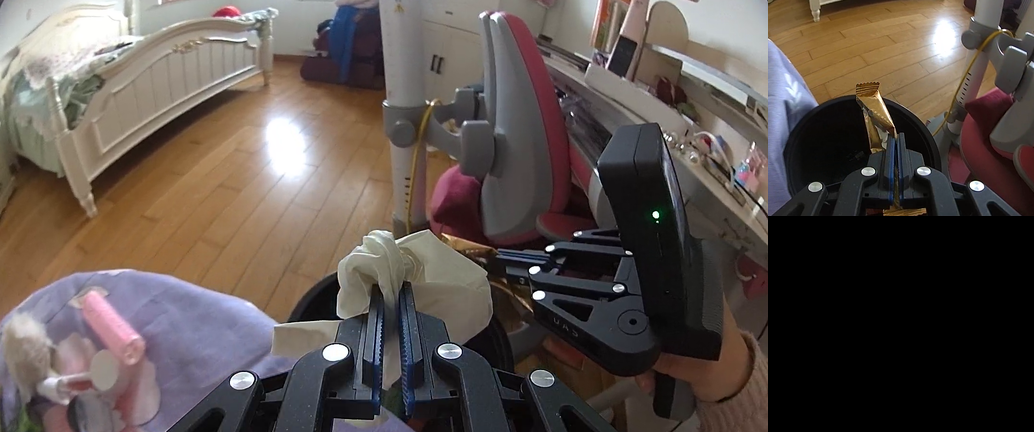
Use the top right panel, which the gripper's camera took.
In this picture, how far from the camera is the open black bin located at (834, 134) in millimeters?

Roughly 352mm

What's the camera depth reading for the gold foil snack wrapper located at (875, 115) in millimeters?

Roughly 124mm

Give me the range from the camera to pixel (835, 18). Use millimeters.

Roughly 1312mm

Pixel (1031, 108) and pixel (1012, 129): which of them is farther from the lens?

Pixel (1012, 129)

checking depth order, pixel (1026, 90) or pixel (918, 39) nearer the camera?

Pixel (1026, 90)

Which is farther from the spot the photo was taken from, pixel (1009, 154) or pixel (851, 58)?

Pixel (851, 58)

